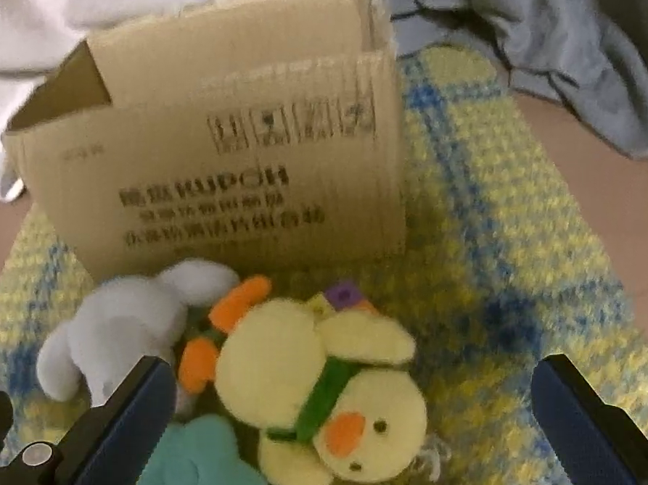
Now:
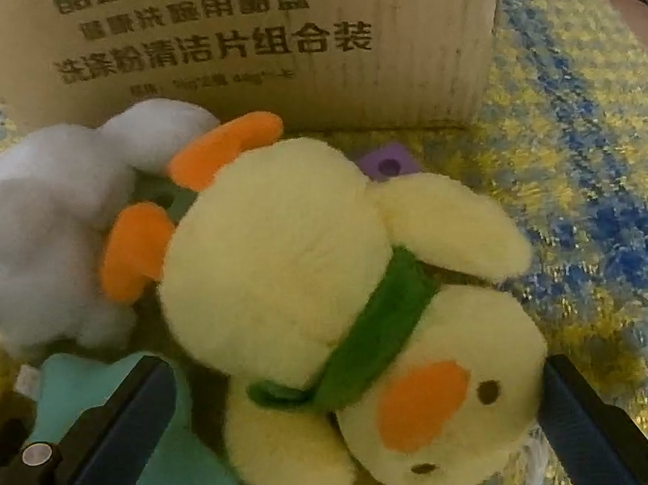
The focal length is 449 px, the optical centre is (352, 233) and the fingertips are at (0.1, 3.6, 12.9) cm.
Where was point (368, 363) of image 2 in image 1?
[318, 414]
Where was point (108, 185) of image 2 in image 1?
[173, 318]
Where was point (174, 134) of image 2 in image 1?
[210, 285]
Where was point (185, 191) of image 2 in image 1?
[220, 332]
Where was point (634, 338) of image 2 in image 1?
[507, 385]
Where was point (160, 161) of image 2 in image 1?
[202, 302]
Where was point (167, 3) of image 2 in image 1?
[197, 203]
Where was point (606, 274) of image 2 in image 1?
[490, 347]
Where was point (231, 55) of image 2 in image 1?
[239, 230]
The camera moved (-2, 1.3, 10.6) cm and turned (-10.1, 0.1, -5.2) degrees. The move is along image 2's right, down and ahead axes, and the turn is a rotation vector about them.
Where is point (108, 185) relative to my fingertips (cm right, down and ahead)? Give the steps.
Match in image 1: (173, 318)
Lens distortion: too large to triangulate
Depth: about 14.1 cm
Right of the camera: about -8.6 cm
Down from the camera: about -1.7 cm
Offset = (right, down, depth) - fingertips = (-8.6, -1.7, 14.1) - (0.1, 3.6, 12.9) = (-8.7, -5.3, 1.2) cm
Between the fingers? no
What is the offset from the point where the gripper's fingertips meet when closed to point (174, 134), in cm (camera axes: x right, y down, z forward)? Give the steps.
Match in image 1: (210, 285)
Lens distortion: too large to triangulate
Depth: about 15.0 cm
Right of the camera: about -6.4 cm
Down from the camera: about -3.6 cm
Offset = (right, down, depth) - fingertips = (-6.4, -3.6, 15.0) - (0.1, 3.6, 12.9) = (-6.5, -7.2, 2.1) cm
Between the fingers? no
